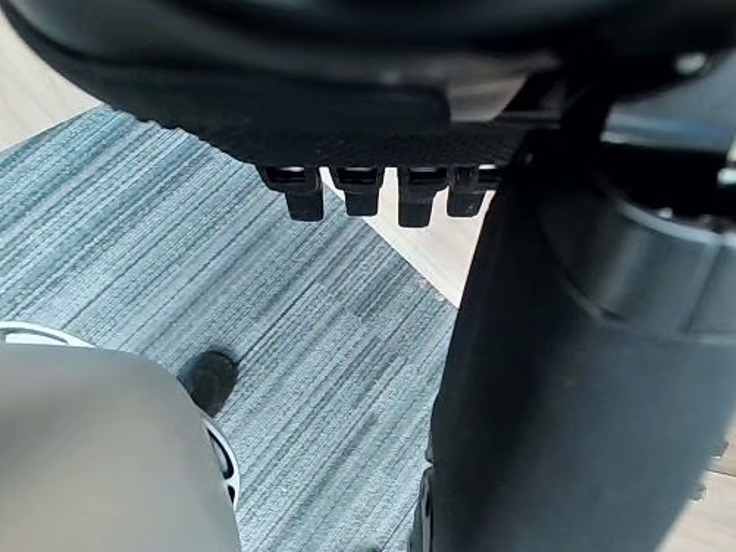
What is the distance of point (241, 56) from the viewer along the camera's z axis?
0.048 m

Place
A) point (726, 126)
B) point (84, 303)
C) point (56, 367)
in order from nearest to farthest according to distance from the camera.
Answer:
point (726, 126) → point (56, 367) → point (84, 303)

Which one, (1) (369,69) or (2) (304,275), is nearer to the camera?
(1) (369,69)

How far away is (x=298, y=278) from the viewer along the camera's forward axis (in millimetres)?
632

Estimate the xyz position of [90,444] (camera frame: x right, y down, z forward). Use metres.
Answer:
(-0.093, 0.057, 0.149)

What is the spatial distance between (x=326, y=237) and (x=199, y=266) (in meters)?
0.180

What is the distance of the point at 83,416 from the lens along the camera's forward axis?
155mm

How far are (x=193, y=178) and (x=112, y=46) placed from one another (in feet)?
2.019

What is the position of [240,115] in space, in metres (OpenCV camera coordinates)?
(-0.016, -0.021, 0.058)

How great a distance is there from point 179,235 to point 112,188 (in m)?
0.100

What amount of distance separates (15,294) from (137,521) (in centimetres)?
53.3

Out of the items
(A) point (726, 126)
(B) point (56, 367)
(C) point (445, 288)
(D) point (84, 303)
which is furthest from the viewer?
(C) point (445, 288)

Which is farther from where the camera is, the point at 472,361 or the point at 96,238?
the point at 96,238

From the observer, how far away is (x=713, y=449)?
0.164ft

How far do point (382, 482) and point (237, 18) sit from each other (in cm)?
65.1

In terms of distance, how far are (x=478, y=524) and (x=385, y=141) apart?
2.24 inches

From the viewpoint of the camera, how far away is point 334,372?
2.040 feet

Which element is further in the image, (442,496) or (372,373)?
(372,373)

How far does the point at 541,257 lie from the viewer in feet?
0.156

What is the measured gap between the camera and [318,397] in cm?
61.0

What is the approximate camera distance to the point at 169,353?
22.53 inches

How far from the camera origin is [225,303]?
1.972 ft

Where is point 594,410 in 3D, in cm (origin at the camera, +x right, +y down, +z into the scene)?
(2.5, 1.5, 4.8)
